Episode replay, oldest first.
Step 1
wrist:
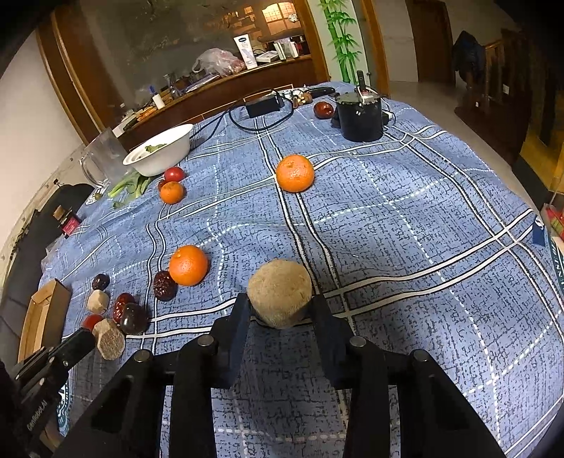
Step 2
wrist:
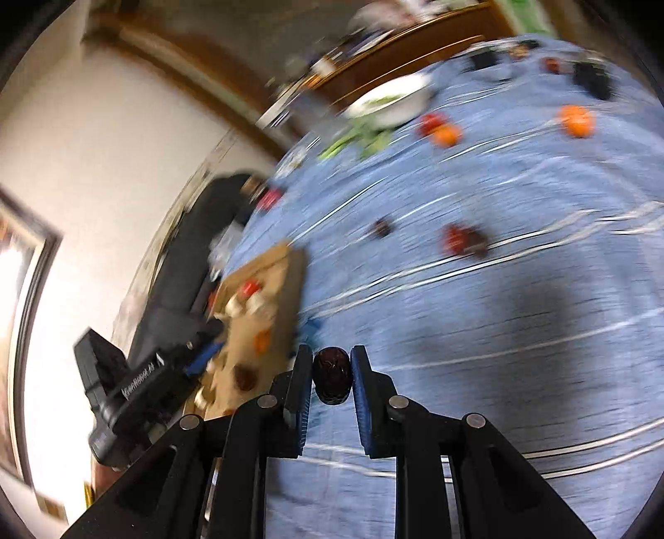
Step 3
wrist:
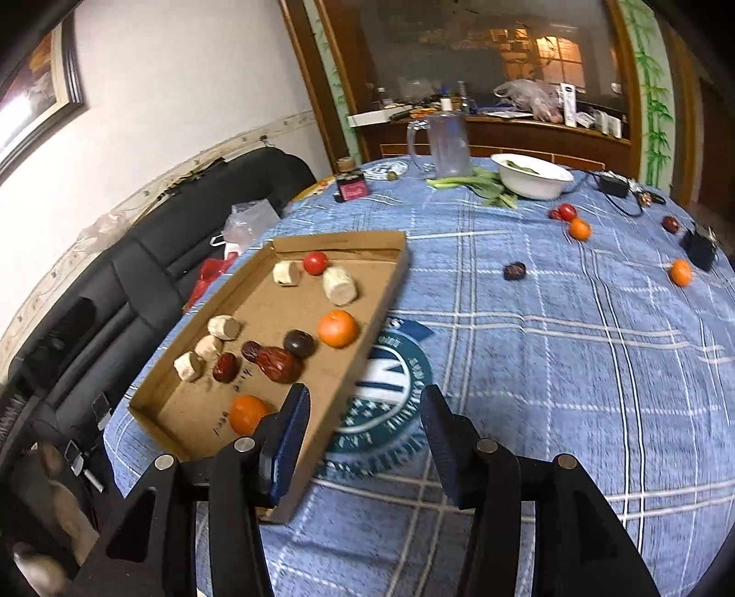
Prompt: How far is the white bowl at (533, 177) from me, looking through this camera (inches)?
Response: 13.4 inches

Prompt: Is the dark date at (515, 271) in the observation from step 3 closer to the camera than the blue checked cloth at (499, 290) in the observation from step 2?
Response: no

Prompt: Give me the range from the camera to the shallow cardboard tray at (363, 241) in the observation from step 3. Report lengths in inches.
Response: 13.1 inches

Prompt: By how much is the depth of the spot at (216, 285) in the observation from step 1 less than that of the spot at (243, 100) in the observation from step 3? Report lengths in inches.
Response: 36.6 inches

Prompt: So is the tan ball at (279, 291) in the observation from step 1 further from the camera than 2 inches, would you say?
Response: yes

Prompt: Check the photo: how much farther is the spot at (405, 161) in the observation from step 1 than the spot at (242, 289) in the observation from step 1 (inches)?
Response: 1.2 inches

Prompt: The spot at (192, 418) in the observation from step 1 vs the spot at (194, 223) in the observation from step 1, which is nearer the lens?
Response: the spot at (192, 418) in the observation from step 1

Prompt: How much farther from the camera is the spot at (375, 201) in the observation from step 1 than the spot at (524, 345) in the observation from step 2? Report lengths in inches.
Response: 1.6 inches

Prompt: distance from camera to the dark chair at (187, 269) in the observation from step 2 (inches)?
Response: 45.3 inches

